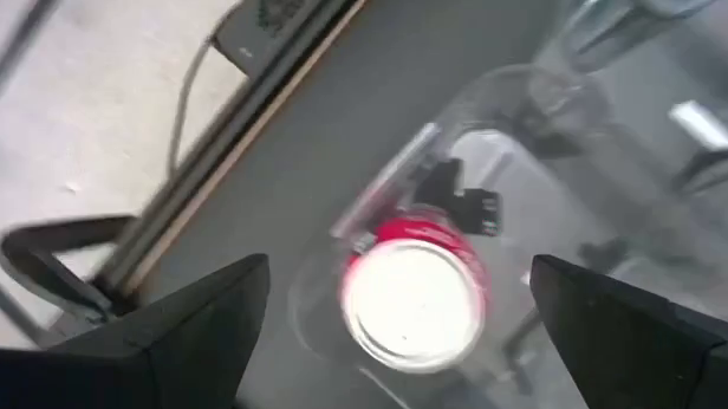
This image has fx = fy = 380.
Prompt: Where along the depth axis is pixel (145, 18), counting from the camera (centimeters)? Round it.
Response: Looks like 93 cm.

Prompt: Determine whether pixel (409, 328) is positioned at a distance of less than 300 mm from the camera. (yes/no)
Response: Yes

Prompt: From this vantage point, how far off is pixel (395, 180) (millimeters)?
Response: That's 270 mm.

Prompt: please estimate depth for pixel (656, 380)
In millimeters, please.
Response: It's roughly 65 mm from the lens.

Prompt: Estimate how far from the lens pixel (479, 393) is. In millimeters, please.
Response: Approximately 271 mm.

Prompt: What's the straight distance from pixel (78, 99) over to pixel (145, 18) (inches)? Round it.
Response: I'd say 11 in.

